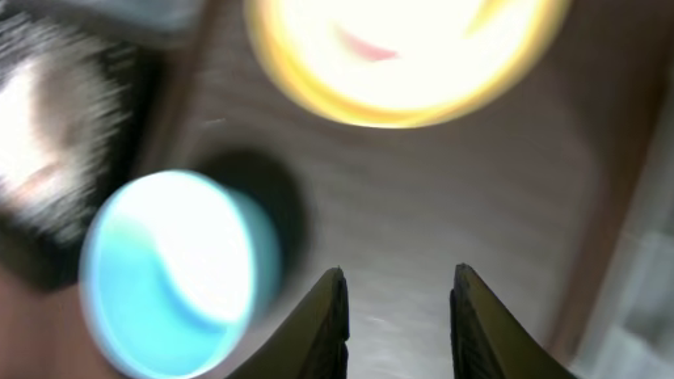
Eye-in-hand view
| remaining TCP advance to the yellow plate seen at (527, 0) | 7.2 in |
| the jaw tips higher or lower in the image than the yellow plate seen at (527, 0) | lower |
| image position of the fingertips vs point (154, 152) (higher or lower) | lower |
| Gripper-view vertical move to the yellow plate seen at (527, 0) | up |
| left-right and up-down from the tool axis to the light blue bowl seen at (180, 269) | 6.0 in to the left and 5.3 in down |
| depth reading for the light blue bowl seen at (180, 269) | 11.9 in |
